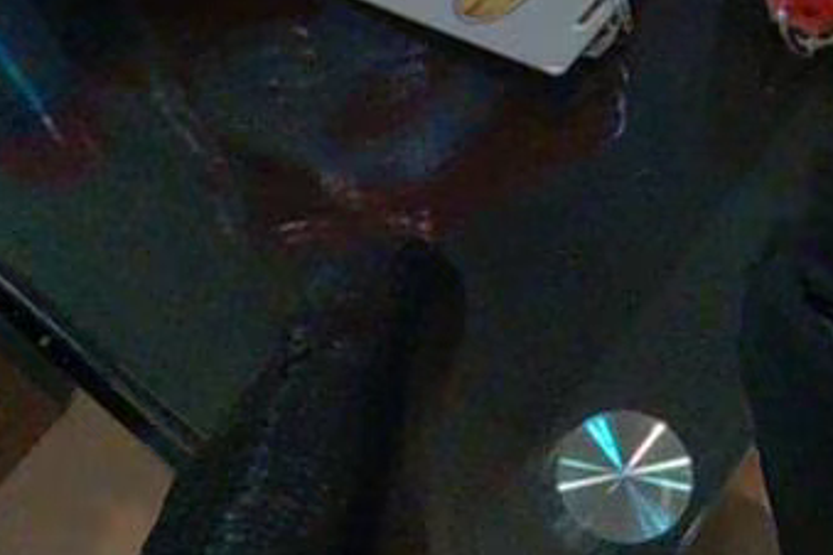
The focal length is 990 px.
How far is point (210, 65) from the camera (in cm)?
28.2
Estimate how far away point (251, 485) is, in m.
0.063
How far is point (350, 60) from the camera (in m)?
0.278
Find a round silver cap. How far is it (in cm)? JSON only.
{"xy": [620, 480], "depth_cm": 21.6}
